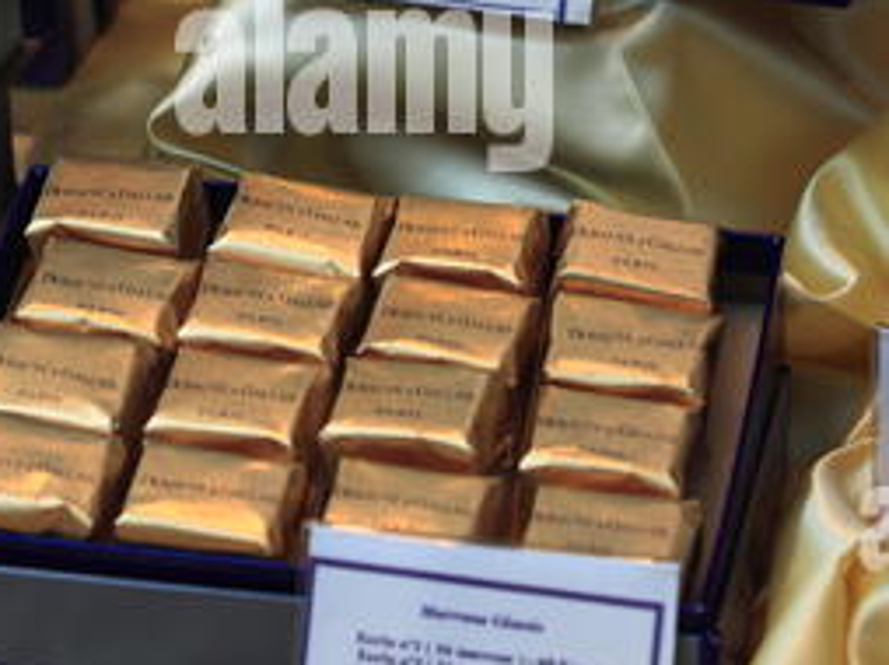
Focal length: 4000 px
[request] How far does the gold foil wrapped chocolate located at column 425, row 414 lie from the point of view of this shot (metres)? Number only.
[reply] 1.067
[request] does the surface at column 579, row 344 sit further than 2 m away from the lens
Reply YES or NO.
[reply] NO.
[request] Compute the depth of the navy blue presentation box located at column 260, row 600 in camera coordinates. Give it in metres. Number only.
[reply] 1.028
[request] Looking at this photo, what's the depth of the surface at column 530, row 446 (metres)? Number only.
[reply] 1.067
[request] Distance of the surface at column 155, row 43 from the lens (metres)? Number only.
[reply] 1.316
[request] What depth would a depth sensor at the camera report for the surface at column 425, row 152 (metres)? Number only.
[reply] 1.194
